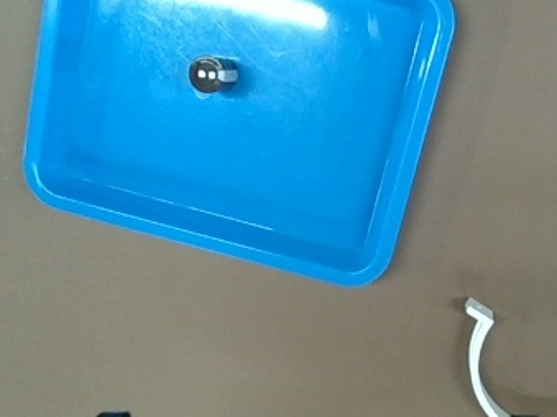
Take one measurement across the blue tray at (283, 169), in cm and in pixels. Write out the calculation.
Actual size ≈ 33.1 cm
Opposite edges: (40, 42), (422, 141)
Size in pixels = √((422 - 40)² + (141 - 42)²) = 395 px
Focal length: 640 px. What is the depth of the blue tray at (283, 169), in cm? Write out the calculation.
Distance from the camera = focal length · actual size / size in pixels = 640 · 33.1 / 395 = 53.6 cm
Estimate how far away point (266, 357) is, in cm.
60.7
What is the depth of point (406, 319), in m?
0.589
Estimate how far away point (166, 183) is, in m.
0.578
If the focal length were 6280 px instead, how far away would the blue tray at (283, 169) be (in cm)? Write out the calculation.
Distance from the camera = focal length · actual size / size in pixels = 6280 · 33.1 / 395 = 526.2 cm
